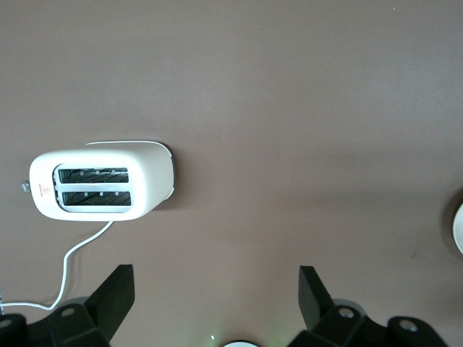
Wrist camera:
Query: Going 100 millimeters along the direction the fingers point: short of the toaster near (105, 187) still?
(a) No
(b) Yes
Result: (b)
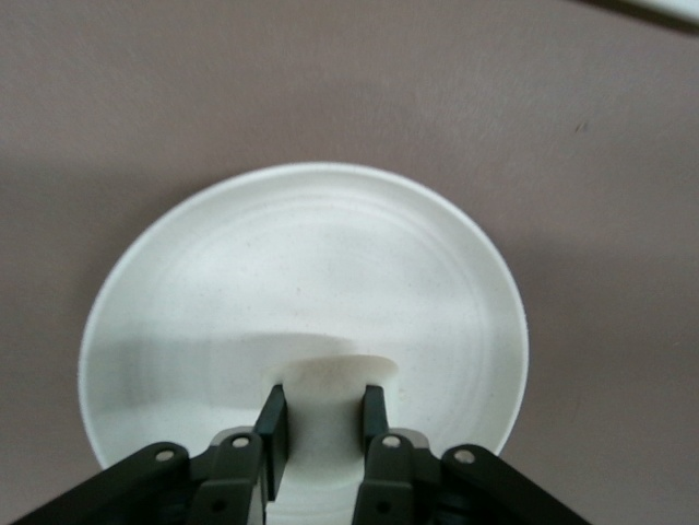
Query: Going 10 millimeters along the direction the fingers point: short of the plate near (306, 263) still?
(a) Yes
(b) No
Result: (a)
